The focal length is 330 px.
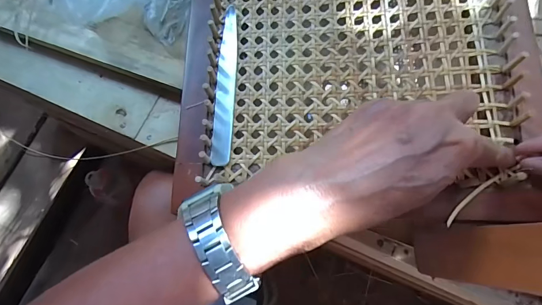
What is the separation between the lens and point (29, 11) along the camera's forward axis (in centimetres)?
35.5

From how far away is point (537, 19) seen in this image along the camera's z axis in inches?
14.79

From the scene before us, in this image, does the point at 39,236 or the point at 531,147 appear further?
the point at 39,236

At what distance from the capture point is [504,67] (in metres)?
0.272

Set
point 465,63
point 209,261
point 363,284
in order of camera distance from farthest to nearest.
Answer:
point 363,284 > point 465,63 > point 209,261

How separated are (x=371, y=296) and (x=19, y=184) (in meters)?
0.964

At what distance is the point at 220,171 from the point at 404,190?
14.5 centimetres

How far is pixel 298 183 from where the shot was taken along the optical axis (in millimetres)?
175

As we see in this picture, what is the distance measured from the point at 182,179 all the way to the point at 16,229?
0.832 meters

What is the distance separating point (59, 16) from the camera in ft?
1.146

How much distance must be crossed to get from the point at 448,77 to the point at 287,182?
18.5 cm

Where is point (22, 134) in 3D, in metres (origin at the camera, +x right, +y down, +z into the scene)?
(-0.718, -0.052, 0.911)

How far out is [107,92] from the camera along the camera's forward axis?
353 mm

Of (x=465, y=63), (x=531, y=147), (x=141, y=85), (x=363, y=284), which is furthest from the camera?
(x=363, y=284)

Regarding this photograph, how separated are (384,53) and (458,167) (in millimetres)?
137

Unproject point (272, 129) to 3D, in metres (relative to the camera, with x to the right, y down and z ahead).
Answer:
(0.001, -0.020, 0.276)

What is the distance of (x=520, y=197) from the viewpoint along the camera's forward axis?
0.248 meters

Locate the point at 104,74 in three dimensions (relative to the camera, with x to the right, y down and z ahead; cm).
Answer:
(-18.6, -8.7, 35.8)

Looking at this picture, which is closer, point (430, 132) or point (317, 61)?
point (430, 132)

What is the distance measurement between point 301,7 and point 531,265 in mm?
258

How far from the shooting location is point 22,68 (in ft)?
1.174

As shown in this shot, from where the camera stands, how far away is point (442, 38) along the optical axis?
285 mm

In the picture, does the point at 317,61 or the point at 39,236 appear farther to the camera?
the point at 39,236
